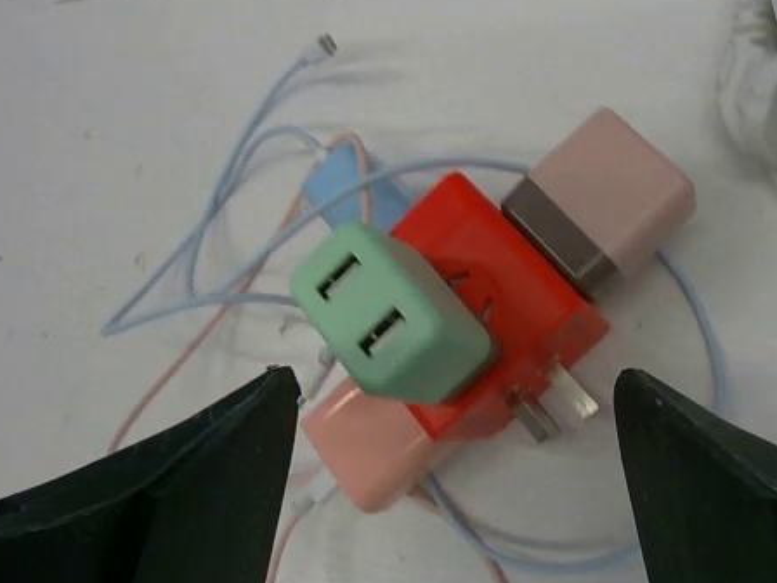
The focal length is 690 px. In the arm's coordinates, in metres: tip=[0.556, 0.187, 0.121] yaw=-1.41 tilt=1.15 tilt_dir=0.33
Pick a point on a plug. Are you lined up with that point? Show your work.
Plug: pixel (391, 320)
Going straight down, the gripper lands at: (532, 411)
Error right in the image ≈ -0.015 m
Error up in the image ≈ 0.016 m
Image right, in the arm's axes = (cos(yaw), sin(yaw)) = (cos(-1.41), sin(-1.41)) = (0.160, -0.987)
Image up, in the arm's axes = (-sin(yaw), cos(yaw)) = (0.987, 0.160)
Move = error right × image right + error up × image up = -0.015 × (0.160, -0.987) + 0.016 × (0.987, 0.160) = (0.013, 0.017) m
Goal = tip + move = (0.556, 0.187) + (0.013, 0.017) = (0.569, 0.204) m
Distance to move = √(0.013² + 0.017²) = 0.021 m
Lined up (within 0.02 m)? 0.021 ≥ 0.02, so no
